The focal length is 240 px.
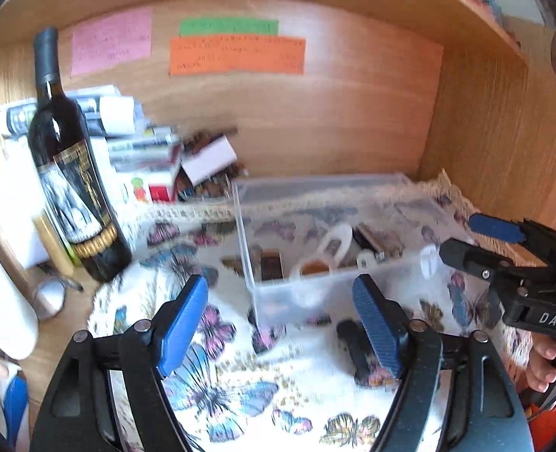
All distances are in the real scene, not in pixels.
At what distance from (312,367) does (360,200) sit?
29.1cm

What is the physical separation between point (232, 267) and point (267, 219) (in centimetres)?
10.0

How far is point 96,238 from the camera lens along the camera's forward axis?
0.195m

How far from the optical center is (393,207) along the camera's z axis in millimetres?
380

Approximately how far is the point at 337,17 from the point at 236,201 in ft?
1.092

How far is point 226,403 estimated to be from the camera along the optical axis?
5.71 inches

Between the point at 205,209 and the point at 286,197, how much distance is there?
0.119m

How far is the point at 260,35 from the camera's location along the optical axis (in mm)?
262

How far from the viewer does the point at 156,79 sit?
0.266m

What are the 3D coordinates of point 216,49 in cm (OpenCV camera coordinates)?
(-9.0, -25.3, 26.3)

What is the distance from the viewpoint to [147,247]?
271 mm

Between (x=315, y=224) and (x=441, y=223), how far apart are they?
23.4 cm

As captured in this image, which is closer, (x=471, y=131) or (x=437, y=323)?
(x=437, y=323)

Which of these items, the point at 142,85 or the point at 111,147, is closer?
the point at 111,147

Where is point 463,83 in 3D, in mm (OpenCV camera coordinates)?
(365, -275, 292)

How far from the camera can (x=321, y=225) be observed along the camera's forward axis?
335mm

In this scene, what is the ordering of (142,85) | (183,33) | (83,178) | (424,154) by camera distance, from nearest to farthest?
(83,178), (183,33), (142,85), (424,154)

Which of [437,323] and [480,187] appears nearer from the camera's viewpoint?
[437,323]

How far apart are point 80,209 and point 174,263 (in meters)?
0.122

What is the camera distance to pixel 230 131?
35.0 centimetres

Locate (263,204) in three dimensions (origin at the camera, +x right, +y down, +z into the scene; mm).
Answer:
(-21, -31, 337)

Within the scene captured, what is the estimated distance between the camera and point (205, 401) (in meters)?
0.143

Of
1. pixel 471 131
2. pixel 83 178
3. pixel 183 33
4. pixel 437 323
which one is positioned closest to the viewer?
pixel 83 178
